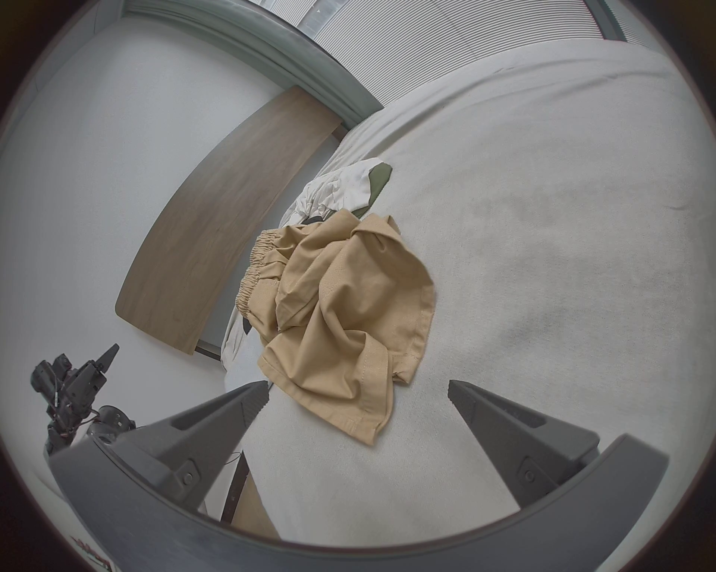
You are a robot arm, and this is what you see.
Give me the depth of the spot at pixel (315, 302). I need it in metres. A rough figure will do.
0.17
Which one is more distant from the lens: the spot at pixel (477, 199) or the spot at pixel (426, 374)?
spot at pixel (477, 199)
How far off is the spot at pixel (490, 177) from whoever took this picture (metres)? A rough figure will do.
0.17
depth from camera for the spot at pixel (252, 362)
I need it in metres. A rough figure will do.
0.32
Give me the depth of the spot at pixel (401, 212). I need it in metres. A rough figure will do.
0.25
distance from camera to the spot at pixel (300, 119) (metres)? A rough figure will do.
0.84
